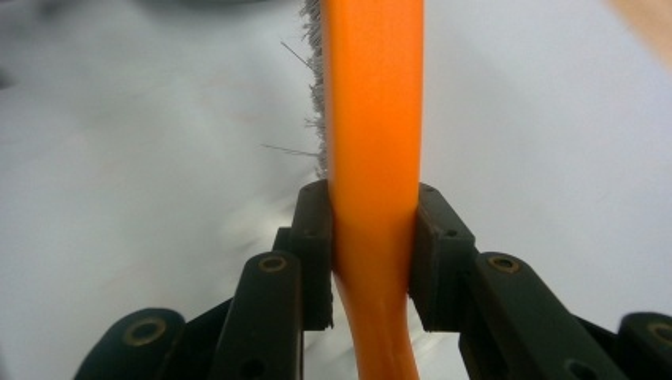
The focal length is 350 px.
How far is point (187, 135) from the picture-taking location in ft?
0.797

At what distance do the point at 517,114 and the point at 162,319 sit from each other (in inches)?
9.96

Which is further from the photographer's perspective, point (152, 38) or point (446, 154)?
point (152, 38)

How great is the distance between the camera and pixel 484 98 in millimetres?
244

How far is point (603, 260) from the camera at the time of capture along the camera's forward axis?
22.2 centimetres

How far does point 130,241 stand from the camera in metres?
0.227

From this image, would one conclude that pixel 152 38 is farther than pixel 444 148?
Yes

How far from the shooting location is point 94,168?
239 millimetres

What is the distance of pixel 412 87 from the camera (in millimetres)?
81

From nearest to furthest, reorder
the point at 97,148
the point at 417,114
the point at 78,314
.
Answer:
the point at 417,114, the point at 78,314, the point at 97,148

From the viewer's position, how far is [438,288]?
7.7 cm

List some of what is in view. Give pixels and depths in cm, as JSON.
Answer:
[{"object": "brush", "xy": [374, 119], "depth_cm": 8.1}]

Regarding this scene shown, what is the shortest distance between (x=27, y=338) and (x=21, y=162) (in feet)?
0.390

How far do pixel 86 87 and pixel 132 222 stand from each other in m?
0.110

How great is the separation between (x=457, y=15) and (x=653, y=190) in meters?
0.183

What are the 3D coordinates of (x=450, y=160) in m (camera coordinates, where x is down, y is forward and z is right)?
(-0.021, 0.235, 0.080)

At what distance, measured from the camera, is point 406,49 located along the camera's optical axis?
0.079m

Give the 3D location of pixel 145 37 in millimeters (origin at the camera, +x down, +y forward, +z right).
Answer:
(-116, 258, -143)
